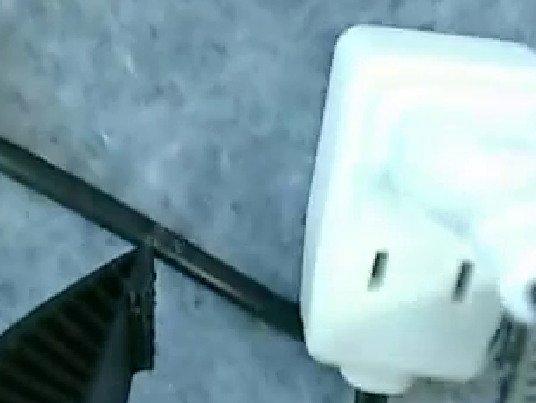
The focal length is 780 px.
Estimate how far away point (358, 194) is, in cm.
11.0
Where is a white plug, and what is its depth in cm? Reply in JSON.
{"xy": [427, 144], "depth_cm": 9.9}
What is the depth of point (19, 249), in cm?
13.6
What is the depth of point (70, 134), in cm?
12.7
